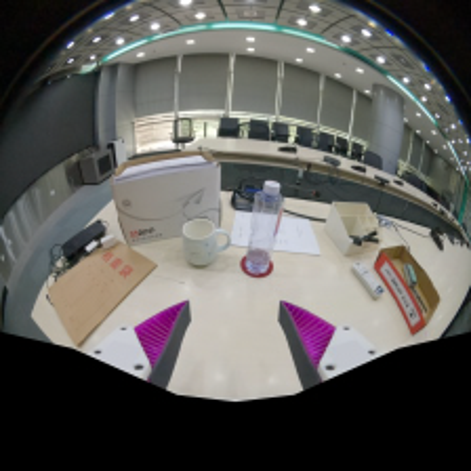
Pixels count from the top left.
From the lens, the bottle is about 35.4 centimetres away.
Side to side, the width of the bottle is about 5.4 centimetres.
The range from the camera to the matt cardboard box at pixel (154, 196) is 45.2 centimetres.
